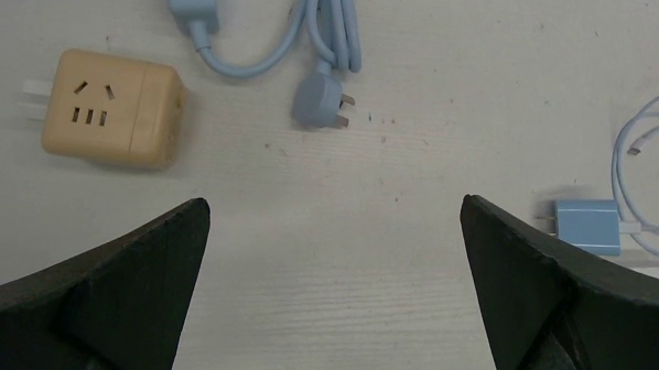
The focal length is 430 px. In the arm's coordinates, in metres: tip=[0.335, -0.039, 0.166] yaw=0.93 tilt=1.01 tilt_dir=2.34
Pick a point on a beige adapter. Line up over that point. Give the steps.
Beige adapter: pixel (116, 108)
Going straight down, the gripper lands at: (288, 197)
Offset right in the picture: about -0.097 m
Offset up in the picture: about 0.046 m
Picture right, in the arm's axes = (cos(yaw), sin(yaw)) = (cos(0.93), sin(0.93)) = (0.598, 0.802)
Picture up, in the arm's axes = (-sin(yaw), cos(yaw)) = (-0.802, 0.598)
Move = offset right * picture right + offset up * picture up = -0.097 * (0.598, 0.802) + 0.046 * (-0.802, 0.598) = (-0.095, -0.050) m
Target = tip + move = (0.335, -0.039) + (-0.095, -0.050) = (0.240, -0.089) m
Length of the move = sqrt((-0.095)^2 + (-0.050)^2) = 0.107 m
Lined up before moving (within 0.02 m)? 0.107 >= 0.02, so no
